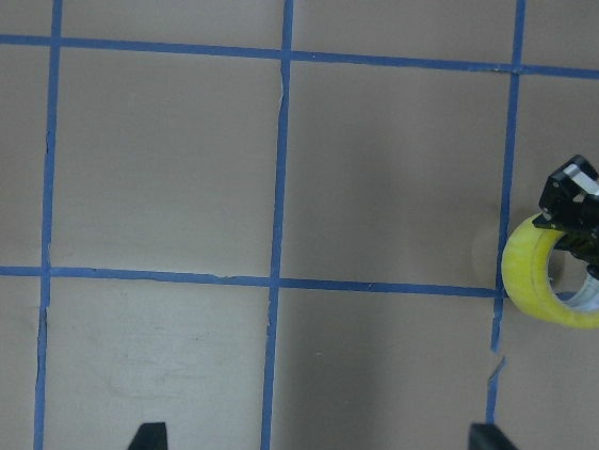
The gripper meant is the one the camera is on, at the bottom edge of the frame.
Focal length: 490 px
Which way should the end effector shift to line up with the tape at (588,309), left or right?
right

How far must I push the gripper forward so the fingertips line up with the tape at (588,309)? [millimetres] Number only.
291

